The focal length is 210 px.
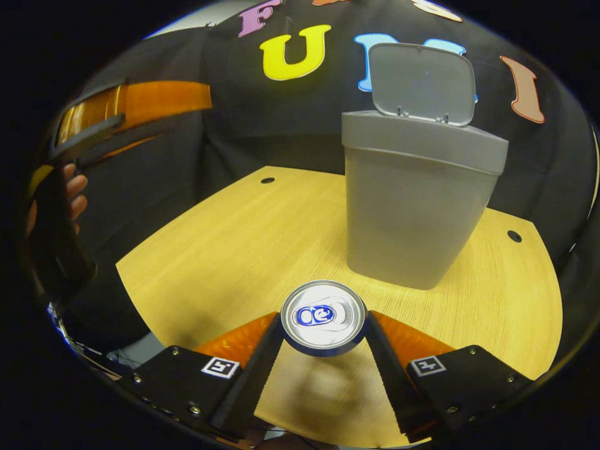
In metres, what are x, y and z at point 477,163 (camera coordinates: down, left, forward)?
(-0.078, -0.184, 0.138)

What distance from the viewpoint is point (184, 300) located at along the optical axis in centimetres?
31.3

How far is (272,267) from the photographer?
14.64 inches

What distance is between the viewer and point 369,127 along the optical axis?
0.604ft

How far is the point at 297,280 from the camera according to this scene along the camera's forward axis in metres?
0.339

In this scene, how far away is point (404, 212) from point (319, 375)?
27.0 centimetres

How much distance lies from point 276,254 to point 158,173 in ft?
3.066

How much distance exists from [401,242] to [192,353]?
0.270 m

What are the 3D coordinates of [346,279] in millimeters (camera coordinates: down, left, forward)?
(107, -80, 330)

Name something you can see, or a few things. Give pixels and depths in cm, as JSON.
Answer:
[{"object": "wooden desk", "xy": [234, 250], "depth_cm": 42.5}, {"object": "grey plastic bin", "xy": [415, 206], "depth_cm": 20.8}, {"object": "silver aluminium pop can", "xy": [323, 317], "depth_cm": 12.2}]

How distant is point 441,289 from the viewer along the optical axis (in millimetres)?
271

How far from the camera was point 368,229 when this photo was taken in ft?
0.872

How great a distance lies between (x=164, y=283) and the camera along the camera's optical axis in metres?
0.350

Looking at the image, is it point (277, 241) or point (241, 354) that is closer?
point (241, 354)

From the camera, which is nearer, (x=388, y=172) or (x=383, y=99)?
(x=388, y=172)

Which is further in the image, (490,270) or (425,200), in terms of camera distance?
(490,270)

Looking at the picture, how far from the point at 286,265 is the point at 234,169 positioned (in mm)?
783

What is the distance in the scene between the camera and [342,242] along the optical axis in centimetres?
41.1
